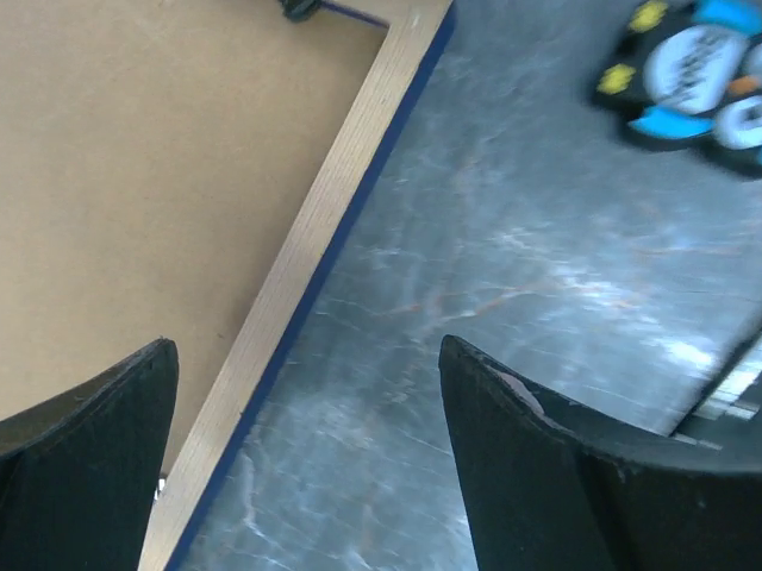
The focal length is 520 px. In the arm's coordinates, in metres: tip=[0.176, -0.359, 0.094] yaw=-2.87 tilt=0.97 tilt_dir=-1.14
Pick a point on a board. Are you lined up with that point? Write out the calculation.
Board: at (39, 179)
Where the gripper would land if it went straight down: (350, 340)
Gap right in the picture ≈ -0.156 m
Gap up in the picture ≈ 0.081 m
Picture right, in the arm's axes = (cos(yaw), sin(yaw)) = (cos(-2.87), sin(-2.87)) = (-0.963, -0.268)
Picture up, in the arm's axes = (-sin(yaw), cos(yaw)) = (0.268, -0.963)
Move = gap right * picture right + gap up * picture up = -0.156 * (-0.963, -0.268) + 0.081 * (0.268, -0.963) = (0.172, -0.036) m
Target = tip + move = (0.176, -0.359) + (0.172, -0.036) = (0.348, -0.395) m
Distance to move = sqrt(0.172^2 + (-0.036)^2) = 0.176 m
Lined up (within 0.02 m)? 0.176 >= 0.02, so no
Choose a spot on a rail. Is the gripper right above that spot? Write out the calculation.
Rail: at (325, 226)
Where the gripper would land if it went straight down: (350, 340)
Gap right in the picture ≈ -0.005 m
Gap up in the picture ≈ 0.046 m
Picture right, in the arm's axes = (cos(yaw), sin(yaw)) = (cos(-2.87), sin(-2.87)) = (-0.963, -0.268)
Picture up, in the arm's axes = (-sin(yaw), cos(yaw)) = (0.268, -0.963)
Move = gap right * picture right + gap up * picture up = -0.005 * (-0.963, -0.268) + 0.046 * (0.268, -0.963) = (0.017, -0.043) m
Target = tip + move = (0.176, -0.359) + (0.017, -0.043) = (0.193, -0.402) m
Distance to move = sqrt(0.017^2 + (-0.043)^2) = 0.046 m
Lined up (within 0.02 m)? 0.046 >= 0.02, so no
